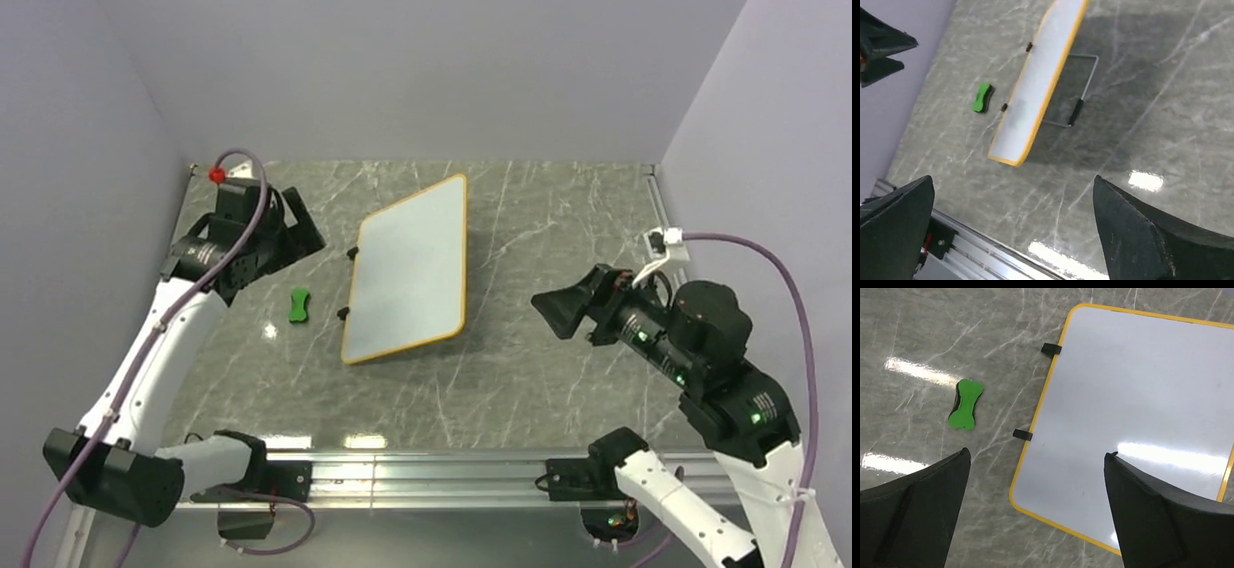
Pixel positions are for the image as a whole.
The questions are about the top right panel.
tool tip to the whiteboard at (1049,70) along axis (inches): 9.3
the whiteboard at (1049,70) left-right offset (inches; positive means right): 1.5
